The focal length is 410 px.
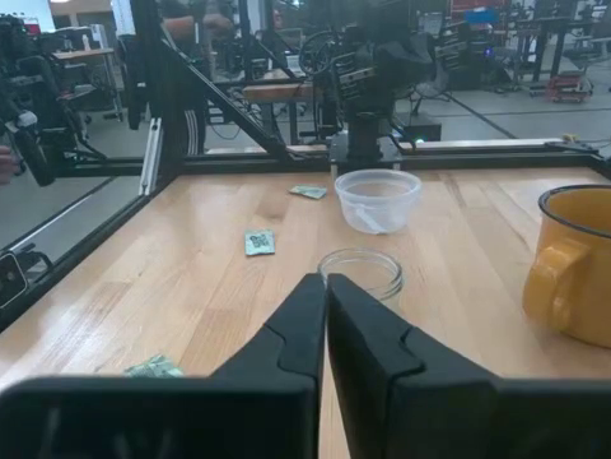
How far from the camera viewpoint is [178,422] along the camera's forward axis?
34mm

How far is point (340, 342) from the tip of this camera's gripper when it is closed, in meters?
0.024

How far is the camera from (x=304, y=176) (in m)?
0.706

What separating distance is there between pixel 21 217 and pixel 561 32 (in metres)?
4.938

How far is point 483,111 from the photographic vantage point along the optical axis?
4.031 metres

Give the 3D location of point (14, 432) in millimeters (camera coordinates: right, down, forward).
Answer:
(-25, 18, 34)

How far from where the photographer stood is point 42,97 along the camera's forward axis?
69.1cm

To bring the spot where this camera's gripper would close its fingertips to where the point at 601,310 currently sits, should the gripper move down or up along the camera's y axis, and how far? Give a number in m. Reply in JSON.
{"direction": "down", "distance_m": 0.038}

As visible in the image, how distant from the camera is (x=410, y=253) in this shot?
459 millimetres

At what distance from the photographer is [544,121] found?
371.8 centimetres

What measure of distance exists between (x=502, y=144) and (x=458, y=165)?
0.152m

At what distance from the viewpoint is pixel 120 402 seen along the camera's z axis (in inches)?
1.33

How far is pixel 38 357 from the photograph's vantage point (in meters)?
0.324

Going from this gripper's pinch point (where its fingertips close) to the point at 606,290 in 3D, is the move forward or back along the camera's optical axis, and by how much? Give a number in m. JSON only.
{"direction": "forward", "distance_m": 0.182}

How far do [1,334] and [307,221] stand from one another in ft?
1.148

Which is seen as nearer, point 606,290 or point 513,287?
point 606,290

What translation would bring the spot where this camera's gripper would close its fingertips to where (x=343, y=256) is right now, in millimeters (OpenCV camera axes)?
(27, 5, 253)

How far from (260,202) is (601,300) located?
0.429 metres

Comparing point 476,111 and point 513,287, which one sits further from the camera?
point 476,111

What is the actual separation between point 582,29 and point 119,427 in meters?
5.177

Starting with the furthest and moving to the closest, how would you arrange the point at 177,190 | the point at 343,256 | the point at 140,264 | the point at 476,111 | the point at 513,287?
the point at 476,111 > the point at 177,190 > the point at 140,264 > the point at 513,287 > the point at 343,256

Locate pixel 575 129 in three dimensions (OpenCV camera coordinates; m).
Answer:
(2.211, -0.819, 3.479)

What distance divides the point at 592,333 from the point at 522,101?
4562mm

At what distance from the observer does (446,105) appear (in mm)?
4208

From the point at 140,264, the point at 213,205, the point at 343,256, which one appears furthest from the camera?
the point at 213,205

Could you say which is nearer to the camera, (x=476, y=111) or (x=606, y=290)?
(x=606, y=290)

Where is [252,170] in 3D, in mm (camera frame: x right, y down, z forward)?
(-96, -106, 740)
